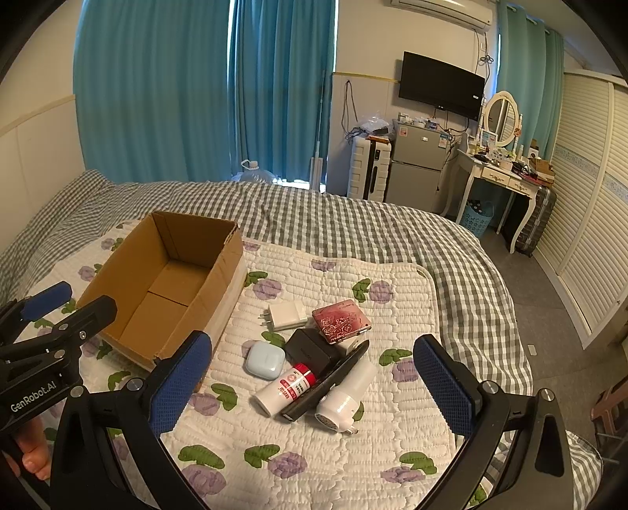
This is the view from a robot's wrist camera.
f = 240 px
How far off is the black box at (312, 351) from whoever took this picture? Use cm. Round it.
30 cm
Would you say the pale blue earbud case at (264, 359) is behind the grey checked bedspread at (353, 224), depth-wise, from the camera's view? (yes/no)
no
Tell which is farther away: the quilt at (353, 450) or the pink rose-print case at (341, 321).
the pink rose-print case
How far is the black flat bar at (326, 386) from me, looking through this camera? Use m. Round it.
0.27 m
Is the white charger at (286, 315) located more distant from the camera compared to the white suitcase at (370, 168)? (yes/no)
no
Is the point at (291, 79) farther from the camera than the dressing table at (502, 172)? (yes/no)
yes
